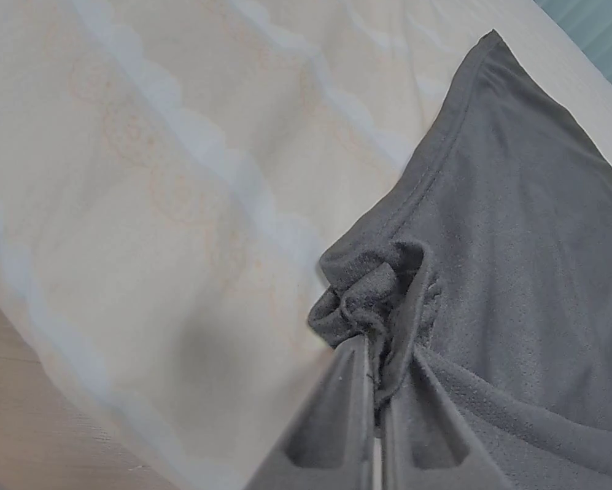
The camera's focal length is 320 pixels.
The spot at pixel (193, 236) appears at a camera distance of 99 mm.
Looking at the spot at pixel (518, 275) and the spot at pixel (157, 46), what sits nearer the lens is the spot at pixel (157, 46).
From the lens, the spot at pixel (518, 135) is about 197 mm away.
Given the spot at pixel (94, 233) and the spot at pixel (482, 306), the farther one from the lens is the spot at pixel (482, 306).
